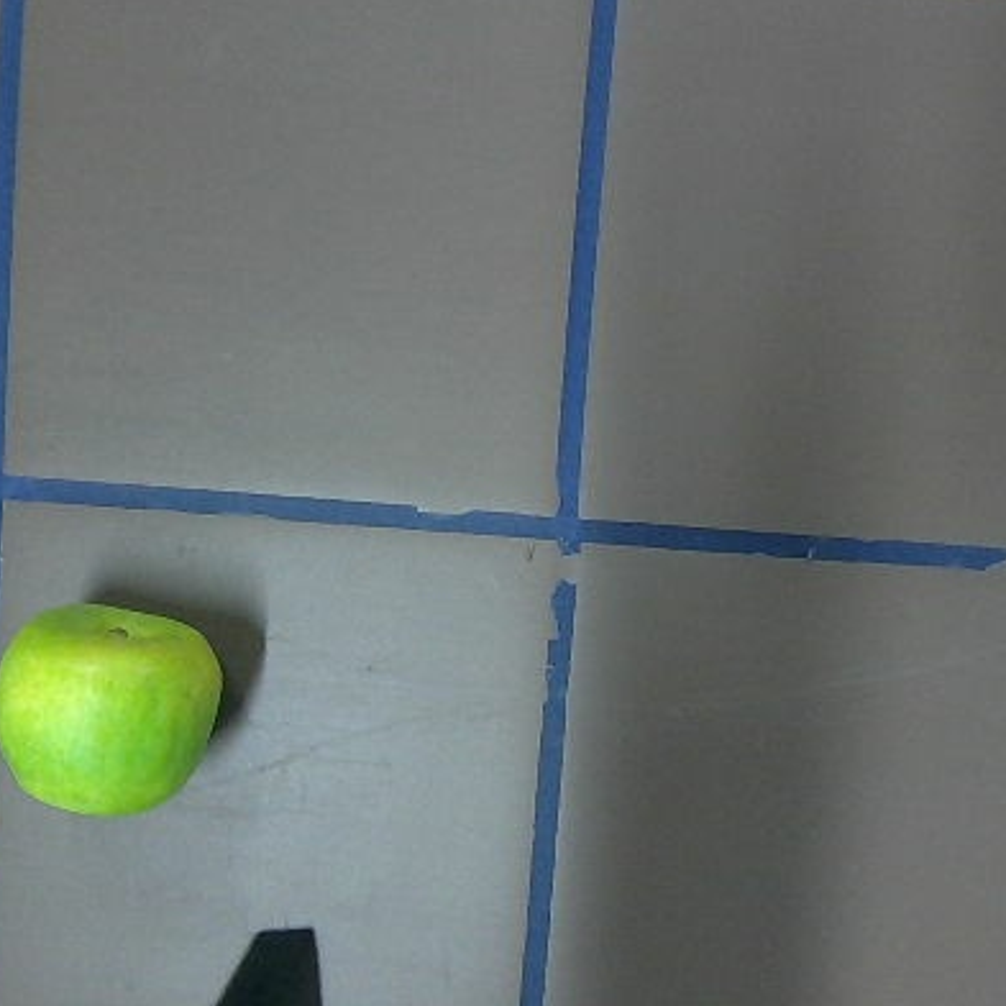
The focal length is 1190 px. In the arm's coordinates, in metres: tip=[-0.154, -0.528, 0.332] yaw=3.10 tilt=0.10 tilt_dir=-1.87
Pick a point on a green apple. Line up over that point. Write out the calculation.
Green apple: at (106, 710)
Going straight down, the gripper lands at: (599, 649)
Gap right in the picture ≈ -0.181 m
Gap up in the picture ≈ -0.010 m
Picture right, in the arm's axes = (cos(yaw), sin(yaw)) = (cos(3.10), sin(3.10)) = (-0.999, 0.042)
Picture up, in the arm's axes = (-sin(yaw), cos(yaw)) = (-0.042, -0.999)
Move = gap right * picture right + gap up * picture up = -0.181 * (-0.999, 0.042) + (-0.010) * (-0.042, -0.999) = (0.181, 0.002) m
New position = tip + move = (-0.154, -0.528) + (0.181, 0.002) = (0.027, -0.526) m
Length of the move = sqrt(0.181^2 + 0.002^2) = 0.181 m
Lined up to begin with (within 0.02 m)? 0.181 >= 0.02, so no
